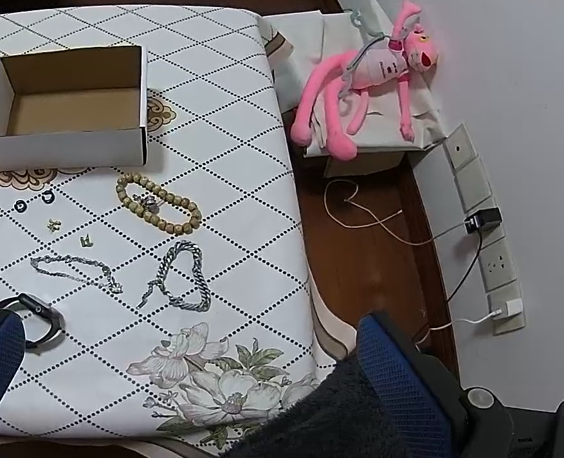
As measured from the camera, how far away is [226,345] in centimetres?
36.7

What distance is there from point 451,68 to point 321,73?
305 millimetres

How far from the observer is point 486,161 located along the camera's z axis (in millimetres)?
736

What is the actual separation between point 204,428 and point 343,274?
0.627 meters

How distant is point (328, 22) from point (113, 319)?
2.931 feet

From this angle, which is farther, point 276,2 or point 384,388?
point 276,2

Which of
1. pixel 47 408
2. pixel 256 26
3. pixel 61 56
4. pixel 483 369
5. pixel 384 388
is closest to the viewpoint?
pixel 384 388

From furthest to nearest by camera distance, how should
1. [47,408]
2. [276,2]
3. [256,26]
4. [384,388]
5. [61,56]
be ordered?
[276,2], [256,26], [61,56], [47,408], [384,388]

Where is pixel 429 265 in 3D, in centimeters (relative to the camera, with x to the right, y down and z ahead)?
(37.0, 9.3, 94.1)

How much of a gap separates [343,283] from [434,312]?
0.252 metres

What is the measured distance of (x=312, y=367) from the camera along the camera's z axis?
38.2 centimetres

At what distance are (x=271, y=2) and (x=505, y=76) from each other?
0.925 meters

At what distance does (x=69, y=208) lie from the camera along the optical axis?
14.49 inches

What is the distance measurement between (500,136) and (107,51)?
27.67 inches

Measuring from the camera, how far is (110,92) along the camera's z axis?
16.94 inches

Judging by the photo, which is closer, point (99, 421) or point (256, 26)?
point (99, 421)

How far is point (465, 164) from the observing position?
80.2 cm

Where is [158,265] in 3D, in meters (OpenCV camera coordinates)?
(-0.120, 0.037, 0.376)

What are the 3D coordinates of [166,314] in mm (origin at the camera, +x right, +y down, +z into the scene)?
(-107, 82, 360)

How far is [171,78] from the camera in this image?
0.465 metres

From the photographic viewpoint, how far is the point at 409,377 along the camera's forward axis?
3.51 inches

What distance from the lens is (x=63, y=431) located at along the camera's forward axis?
294mm
